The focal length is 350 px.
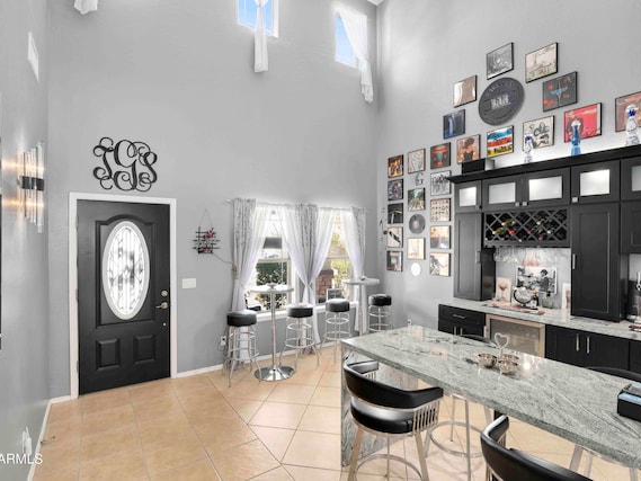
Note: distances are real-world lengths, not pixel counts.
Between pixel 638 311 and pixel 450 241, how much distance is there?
2.22 meters

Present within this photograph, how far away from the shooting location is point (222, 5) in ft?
15.9

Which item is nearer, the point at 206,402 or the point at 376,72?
the point at 206,402

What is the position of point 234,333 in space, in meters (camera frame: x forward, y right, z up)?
(4.70, -1.15, -1.26)

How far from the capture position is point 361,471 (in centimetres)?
258

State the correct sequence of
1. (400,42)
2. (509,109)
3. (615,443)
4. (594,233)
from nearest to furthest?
1. (615,443)
2. (594,233)
3. (509,109)
4. (400,42)

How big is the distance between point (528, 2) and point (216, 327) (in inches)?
227

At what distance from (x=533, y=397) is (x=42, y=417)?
12.7ft

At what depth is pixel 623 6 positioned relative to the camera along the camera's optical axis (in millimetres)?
3535

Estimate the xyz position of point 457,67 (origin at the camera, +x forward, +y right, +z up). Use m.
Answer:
(5.11, 2.03, 2.55)

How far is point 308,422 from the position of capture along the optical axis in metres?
3.32

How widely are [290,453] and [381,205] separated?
4431mm

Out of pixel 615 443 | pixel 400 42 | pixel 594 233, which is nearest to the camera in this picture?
pixel 615 443

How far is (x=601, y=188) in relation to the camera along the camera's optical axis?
3431 millimetres

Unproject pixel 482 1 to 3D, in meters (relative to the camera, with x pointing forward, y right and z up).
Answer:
(4.81, 2.25, 3.31)

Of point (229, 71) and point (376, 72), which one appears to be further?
point (376, 72)

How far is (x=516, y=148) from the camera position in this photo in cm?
443

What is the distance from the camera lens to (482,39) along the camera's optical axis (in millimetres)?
4809

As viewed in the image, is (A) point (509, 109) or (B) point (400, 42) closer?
(A) point (509, 109)

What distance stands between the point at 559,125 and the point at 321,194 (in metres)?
3.30

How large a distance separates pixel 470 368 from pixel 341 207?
4.13 m

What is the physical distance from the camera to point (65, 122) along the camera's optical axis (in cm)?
384

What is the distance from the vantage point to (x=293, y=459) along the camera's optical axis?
2.76 m
